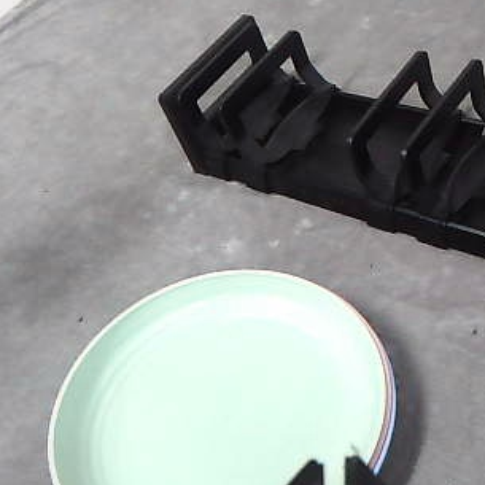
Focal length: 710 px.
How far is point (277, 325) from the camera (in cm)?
48.6
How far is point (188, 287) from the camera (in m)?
0.492
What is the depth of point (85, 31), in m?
0.853
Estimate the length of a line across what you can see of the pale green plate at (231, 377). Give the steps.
True span: about 21.0 cm
Opposite edges: (53, 479), (387, 358)
Span in the image = sqrt((387 - 53)^2 + (479 - 358)^2) = 355 px
